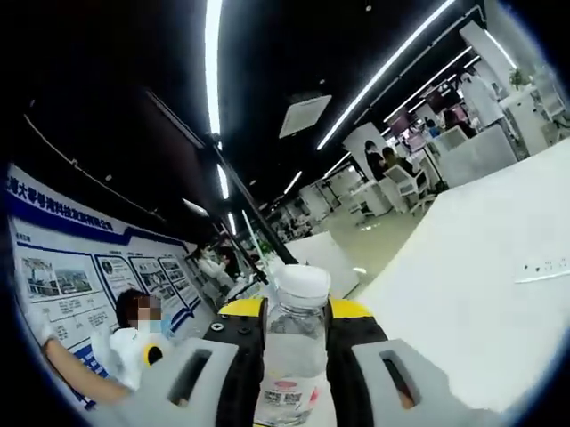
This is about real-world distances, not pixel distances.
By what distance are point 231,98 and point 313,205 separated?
345.7 cm

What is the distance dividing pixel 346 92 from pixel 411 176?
227.0cm

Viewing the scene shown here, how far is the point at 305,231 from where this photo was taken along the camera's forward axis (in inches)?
193.55

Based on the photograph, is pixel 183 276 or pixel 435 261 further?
pixel 183 276

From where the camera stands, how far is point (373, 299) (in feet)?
1.516

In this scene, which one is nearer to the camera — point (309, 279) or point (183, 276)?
point (309, 279)

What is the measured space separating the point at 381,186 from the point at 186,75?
3451 millimetres

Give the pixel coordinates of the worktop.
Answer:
[482,294]

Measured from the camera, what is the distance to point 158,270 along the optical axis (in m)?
2.528

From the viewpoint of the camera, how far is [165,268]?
2865 millimetres

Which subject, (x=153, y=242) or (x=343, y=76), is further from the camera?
(x=153, y=242)

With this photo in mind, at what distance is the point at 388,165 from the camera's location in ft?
8.594

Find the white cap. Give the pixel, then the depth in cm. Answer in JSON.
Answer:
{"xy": [300, 286], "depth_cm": 12.0}

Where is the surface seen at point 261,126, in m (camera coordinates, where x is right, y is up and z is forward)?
(-0.582, 1.593, 3.043)

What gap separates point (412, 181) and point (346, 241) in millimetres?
2107

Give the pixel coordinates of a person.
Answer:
(125, 342)

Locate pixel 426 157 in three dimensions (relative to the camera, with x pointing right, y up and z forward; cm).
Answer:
(241.8, 108.2, 269.1)

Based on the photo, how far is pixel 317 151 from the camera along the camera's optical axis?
520.0 cm

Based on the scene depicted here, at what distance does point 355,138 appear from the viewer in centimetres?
503.0

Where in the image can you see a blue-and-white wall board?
[80, 267]

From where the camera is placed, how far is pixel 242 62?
1575 millimetres
